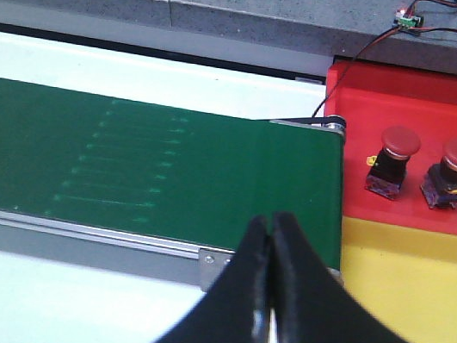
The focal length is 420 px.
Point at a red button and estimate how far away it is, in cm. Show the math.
Position in the image: (401, 140)
Opposite edges: (382, 133), (418, 148)
Span in pixels = √((418 − 382)² + (148 − 133)²) = 39 px
True span ≈ 3.7 cm
Distance from the camera = focal length × true span / span in pixels = 420 × 3.7 / 39 = 39.8 cm
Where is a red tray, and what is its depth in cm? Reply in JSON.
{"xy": [378, 96], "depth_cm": 58.3}
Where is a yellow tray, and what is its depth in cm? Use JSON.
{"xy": [447, 290], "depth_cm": 39.1}
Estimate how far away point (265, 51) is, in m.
0.58
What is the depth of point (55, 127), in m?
0.40
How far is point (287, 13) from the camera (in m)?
0.54
